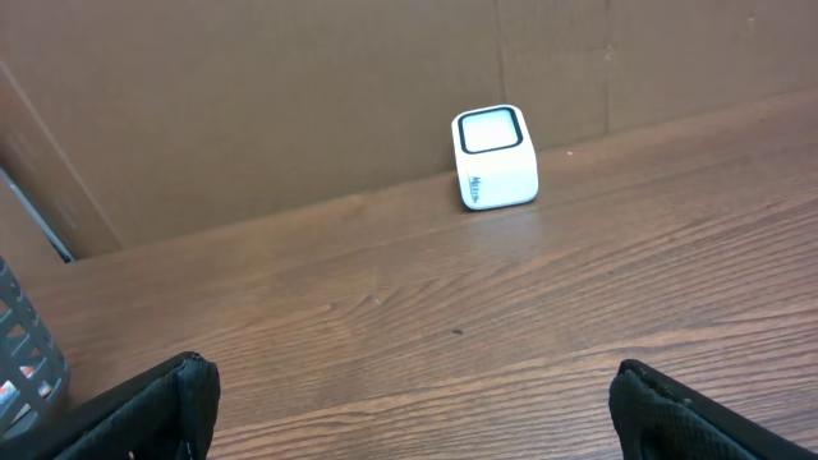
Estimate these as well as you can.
Measured only along the gripper's pointing direction, how far away from the fingertips is the grey grid basket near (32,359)? A rough figure will do.
16 cm from the fingertips.
The grey grid basket sideways from the fingers: how far? A rough figure will do.
Just about 27 cm left.
